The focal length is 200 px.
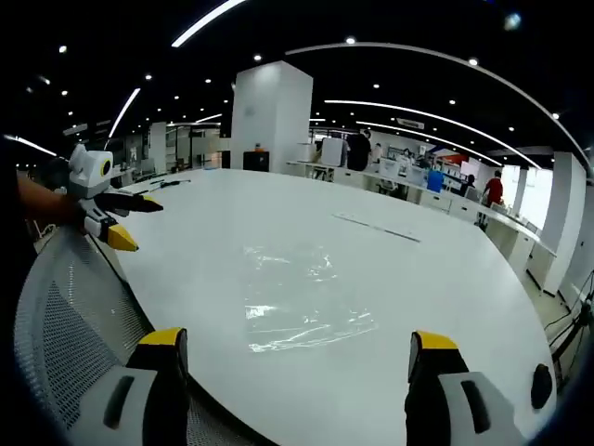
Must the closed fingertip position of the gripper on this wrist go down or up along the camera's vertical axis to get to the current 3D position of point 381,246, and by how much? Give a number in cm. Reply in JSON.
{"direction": "up", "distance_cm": 4.0}

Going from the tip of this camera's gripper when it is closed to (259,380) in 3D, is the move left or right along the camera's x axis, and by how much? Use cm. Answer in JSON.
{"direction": "left", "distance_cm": 5.1}

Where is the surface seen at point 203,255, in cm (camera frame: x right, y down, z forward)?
(-19.4, 3.0, 37.1)

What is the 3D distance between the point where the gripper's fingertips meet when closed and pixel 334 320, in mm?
141

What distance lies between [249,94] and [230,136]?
2.639 ft

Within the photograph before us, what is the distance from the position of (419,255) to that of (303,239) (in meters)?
0.303

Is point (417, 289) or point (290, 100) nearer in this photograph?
point (417, 289)

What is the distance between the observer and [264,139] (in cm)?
260.2

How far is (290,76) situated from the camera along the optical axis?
2.265m

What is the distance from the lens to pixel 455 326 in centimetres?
22.1

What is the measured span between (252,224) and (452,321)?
51.6 cm

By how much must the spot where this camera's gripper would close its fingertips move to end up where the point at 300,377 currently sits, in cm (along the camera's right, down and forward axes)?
(-0.9, 9.0, 4.4)

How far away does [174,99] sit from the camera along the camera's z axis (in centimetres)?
348.4

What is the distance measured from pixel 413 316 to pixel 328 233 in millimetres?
308

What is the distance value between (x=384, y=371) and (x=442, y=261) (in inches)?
14.97

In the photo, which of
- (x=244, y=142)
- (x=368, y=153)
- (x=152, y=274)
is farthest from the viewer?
(x=244, y=142)

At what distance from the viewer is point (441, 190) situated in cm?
197.7

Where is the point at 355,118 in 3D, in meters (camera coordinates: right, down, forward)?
(1.810, -3.801, 5.035)

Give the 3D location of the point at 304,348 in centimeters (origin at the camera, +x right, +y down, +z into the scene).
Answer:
(0.9, 12.8, 20.7)

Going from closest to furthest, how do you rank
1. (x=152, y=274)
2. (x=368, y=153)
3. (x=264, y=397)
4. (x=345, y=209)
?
(x=264, y=397) < (x=152, y=274) < (x=345, y=209) < (x=368, y=153)

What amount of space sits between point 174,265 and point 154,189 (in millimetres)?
938

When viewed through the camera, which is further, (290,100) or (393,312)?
(290,100)

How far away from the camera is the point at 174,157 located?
4773 millimetres

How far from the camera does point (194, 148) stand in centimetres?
492.5

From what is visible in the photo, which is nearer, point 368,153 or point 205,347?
point 205,347

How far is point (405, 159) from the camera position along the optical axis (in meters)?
4.410

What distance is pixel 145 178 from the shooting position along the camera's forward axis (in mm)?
4104
